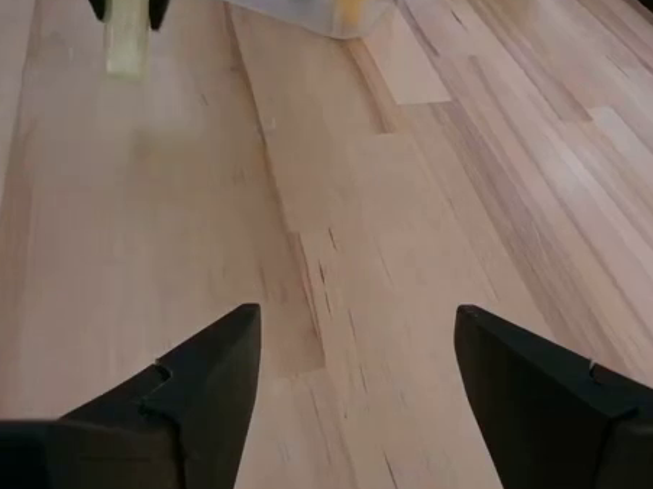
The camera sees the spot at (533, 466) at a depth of 7.6cm.
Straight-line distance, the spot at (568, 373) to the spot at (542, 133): 28.3cm.
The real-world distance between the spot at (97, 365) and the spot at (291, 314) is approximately 8.5cm.
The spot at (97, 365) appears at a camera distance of 19.3cm.
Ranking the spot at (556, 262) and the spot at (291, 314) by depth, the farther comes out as the spot at (556, 262).
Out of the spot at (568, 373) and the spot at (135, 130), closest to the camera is the spot at (568, 373).
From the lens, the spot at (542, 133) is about 31.6cm away.
